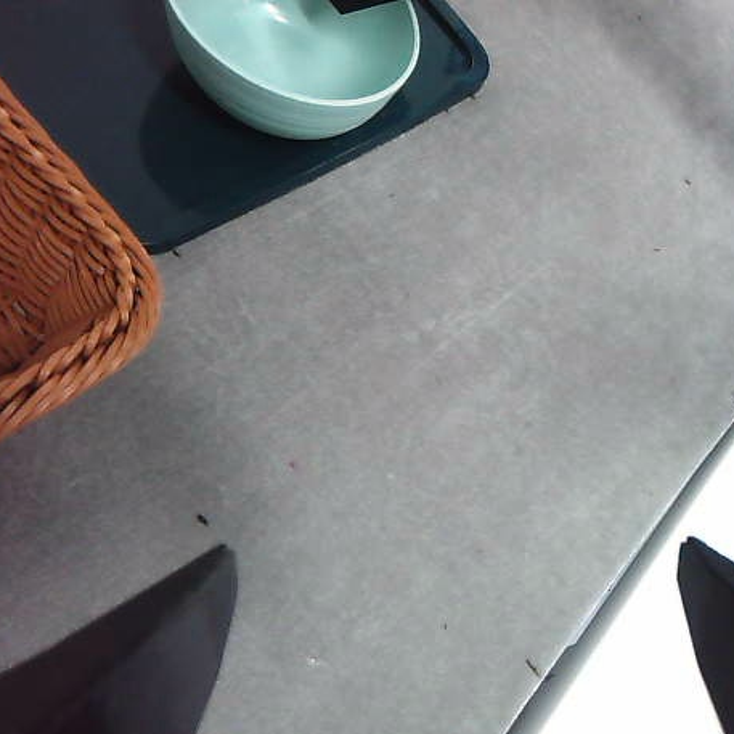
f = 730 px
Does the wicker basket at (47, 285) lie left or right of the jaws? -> left
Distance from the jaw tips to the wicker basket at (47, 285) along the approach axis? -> 16.8 cm
